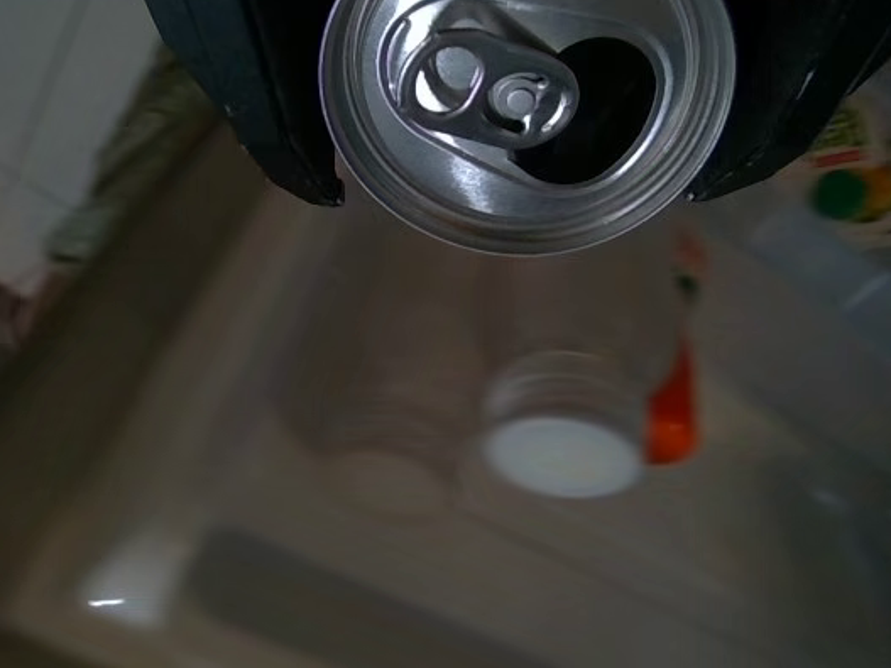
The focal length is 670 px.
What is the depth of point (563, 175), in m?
0.094
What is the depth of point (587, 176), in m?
0.094
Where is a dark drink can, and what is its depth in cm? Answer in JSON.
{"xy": [530, 41], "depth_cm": 8.0}
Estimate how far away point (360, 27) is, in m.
0.079
